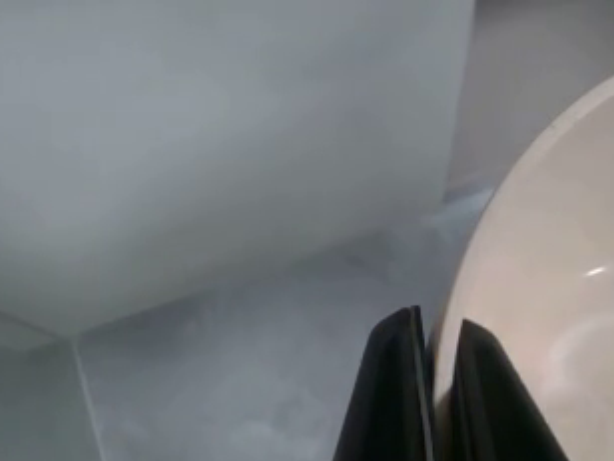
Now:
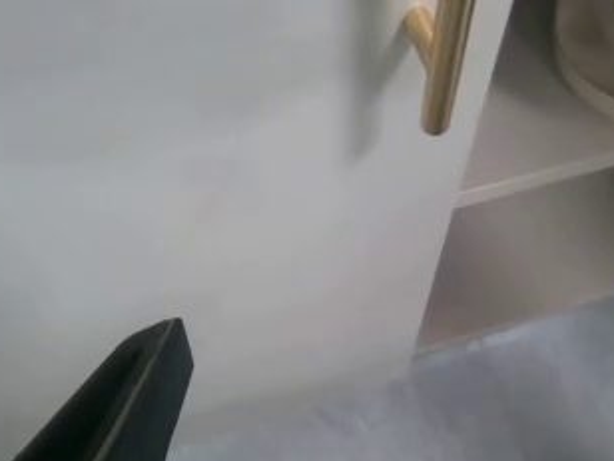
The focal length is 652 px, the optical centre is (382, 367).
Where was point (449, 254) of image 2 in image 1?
[488, 76]
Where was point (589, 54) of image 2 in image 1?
out of view
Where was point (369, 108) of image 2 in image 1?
out of view
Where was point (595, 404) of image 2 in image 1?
out of view
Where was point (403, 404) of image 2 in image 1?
[440, 248]
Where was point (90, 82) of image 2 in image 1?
out of view
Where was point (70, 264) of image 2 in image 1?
out of view
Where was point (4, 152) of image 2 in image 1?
out of view
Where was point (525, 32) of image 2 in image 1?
out of view
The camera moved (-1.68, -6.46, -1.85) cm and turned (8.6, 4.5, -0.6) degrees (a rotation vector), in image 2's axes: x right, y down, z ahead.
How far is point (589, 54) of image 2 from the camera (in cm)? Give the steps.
In image 1: out of view, so can't triangulate
Depth ~ 38.9 cm
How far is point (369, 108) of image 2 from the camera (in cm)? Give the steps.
In image 1: out of view, so can't triangulate
Depth ~ 24.0 cm
